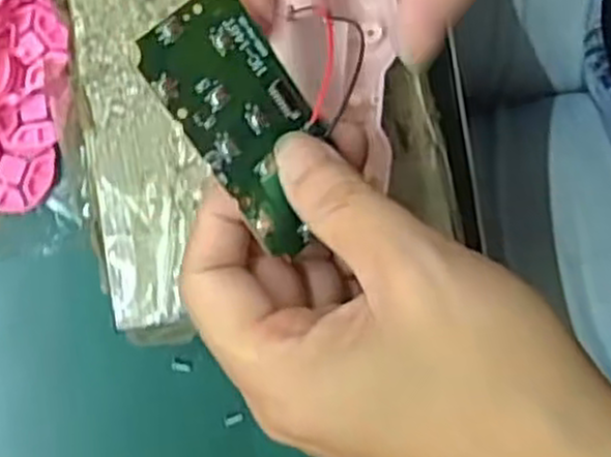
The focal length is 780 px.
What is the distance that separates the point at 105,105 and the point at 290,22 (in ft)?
0.234

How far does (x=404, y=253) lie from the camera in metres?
0.188

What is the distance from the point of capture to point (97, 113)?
0.876ft

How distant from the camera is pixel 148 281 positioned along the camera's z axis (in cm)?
26.5

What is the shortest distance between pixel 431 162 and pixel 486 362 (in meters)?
0.105

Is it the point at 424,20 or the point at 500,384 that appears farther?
the point at 424,20

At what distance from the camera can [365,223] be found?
0.196 m

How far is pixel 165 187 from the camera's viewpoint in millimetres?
267

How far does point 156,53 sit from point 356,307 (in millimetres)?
82

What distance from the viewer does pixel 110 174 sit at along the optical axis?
10.48 inches

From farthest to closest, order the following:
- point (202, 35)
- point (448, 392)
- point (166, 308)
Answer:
point (166, 308), point (202, 35), point (448, 392)

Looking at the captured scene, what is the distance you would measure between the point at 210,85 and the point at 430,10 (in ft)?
0.209

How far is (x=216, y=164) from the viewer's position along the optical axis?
0.206m

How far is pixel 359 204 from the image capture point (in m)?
0.200

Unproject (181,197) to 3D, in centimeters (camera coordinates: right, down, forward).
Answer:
(-4.3, -1.1, 26.7)

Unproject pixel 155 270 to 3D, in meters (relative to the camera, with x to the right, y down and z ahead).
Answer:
(-0.051, 0.014, 0.265)

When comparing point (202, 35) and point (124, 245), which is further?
point (124, 245)

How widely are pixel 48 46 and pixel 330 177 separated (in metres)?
0.135

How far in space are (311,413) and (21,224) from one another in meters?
0.153

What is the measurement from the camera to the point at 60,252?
28.8cm

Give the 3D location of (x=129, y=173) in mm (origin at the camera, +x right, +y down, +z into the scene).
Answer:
(-61, -19, 267)

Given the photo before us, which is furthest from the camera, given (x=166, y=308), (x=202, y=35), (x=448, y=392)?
(x=166, y=308)
